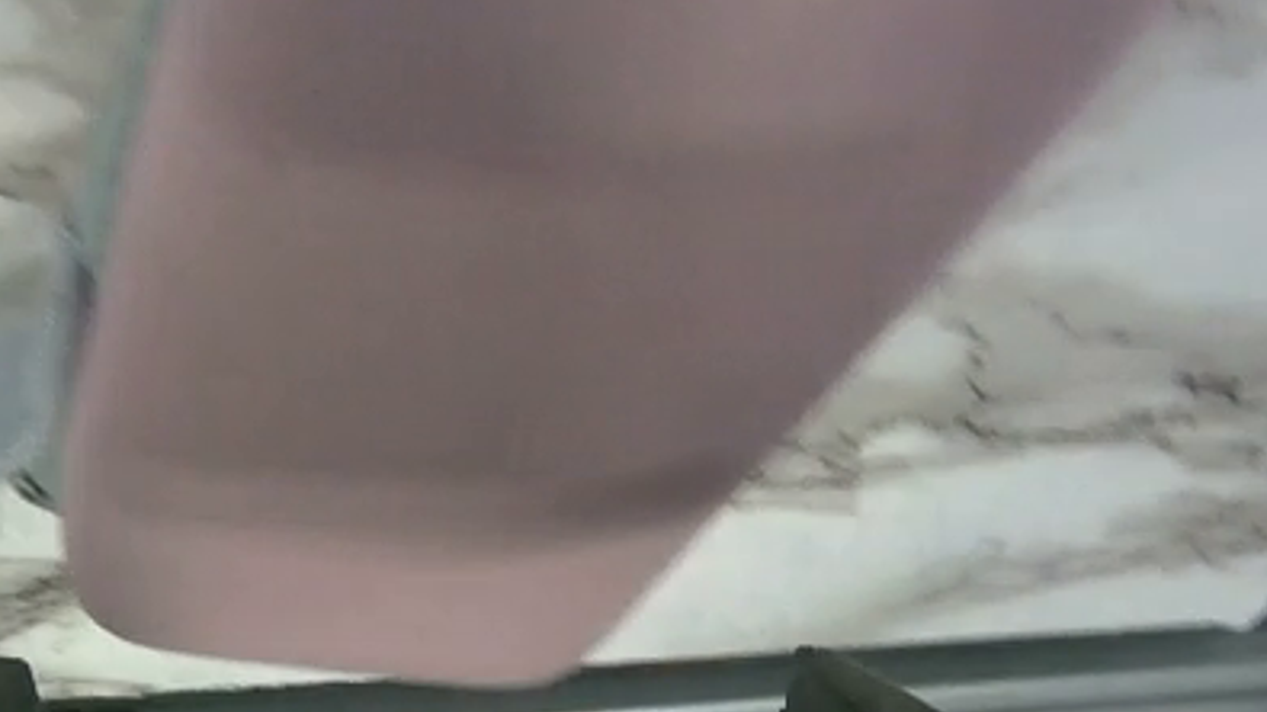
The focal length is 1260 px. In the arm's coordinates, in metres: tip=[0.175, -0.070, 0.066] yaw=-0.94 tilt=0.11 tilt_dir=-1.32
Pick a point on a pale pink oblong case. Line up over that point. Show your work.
Pale pink oblong case: at (598, 68)
Going straight down, the gripper lands at: (406, 643)
Offset right in the image ≈ 0.018 m
Offset up in the image ≈ 0.074 m
Image right, in the arm's axes = (cos(yaw), sin(yaw)) = (cos(-0.94), sin(-0.94)) = (0.590, -0.808)
Image up, in the arm's axes = (-sin(yaw), cos(yaw)) = (0.808, 0.590)
Move = offset right × image right + offset up × image up = 0.018 × (0.590, -0.808) + 0.074 × (0.808, 0.590) = (0.070, 0.029) m
Target = tip + move = (0.175, -0.070) + (0.070, 0.029) = (0.245, -0.041) m
Distance to move = √(0.070² + 0.029²) = 0.076 m
Already lined up (within 0.02 m)? 0.076 ≥ 0.02, so no
